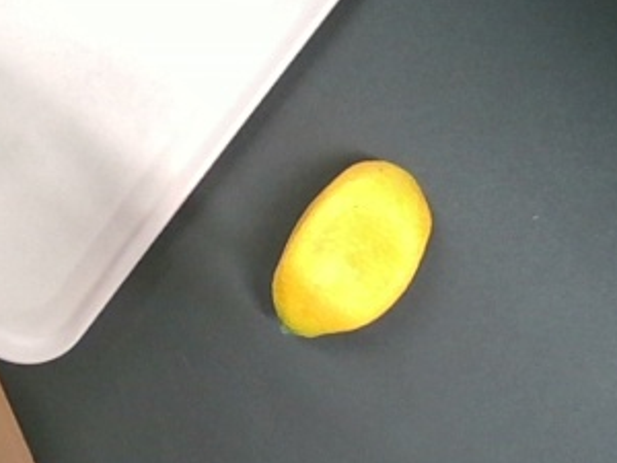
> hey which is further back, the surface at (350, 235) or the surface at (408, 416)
Of the surface at (350, 235) and the surface at (408, 416), the one with the larger depth is the surface at (408, 416).
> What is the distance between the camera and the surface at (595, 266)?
The camera is separated from the surface at (595, 266) by 37.7 centimetres.
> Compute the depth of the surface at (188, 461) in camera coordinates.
Along the camera's viewing axis, the surface at (188, 461) is 39.3 centimetres out.
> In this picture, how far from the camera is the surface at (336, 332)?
From where the picture was taken, the surface at (336, 332) is about 34.8 centimetres away.
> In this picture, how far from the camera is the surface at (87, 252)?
The range from the camera to the surface at (87, 252) is 37.5 centimetres.
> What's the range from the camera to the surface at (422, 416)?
Looking through the camera, the surface at (422, 416) is about 38.9 centimetres away.
